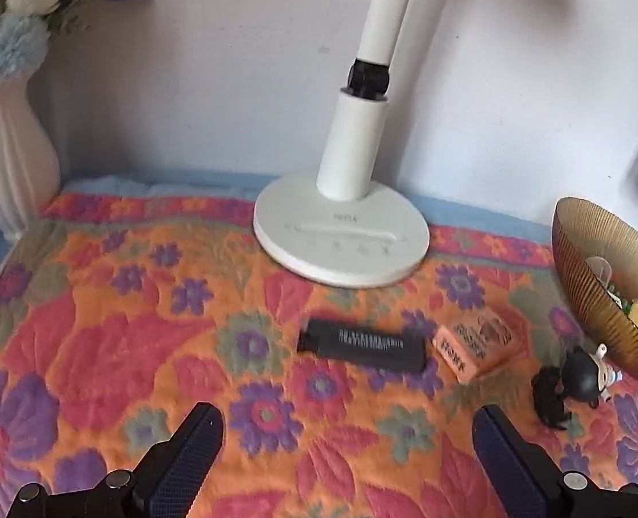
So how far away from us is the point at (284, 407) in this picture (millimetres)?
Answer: approximately 180 millimetres
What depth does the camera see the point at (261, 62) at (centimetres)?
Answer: approximately 31.7 centimetres
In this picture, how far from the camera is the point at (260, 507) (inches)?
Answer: approximately 5.3 inches
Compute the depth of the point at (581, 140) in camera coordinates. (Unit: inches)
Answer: approximately 13.9 inches
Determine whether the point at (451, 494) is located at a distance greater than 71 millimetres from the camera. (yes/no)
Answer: yes
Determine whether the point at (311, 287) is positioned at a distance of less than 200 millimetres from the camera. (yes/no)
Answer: no
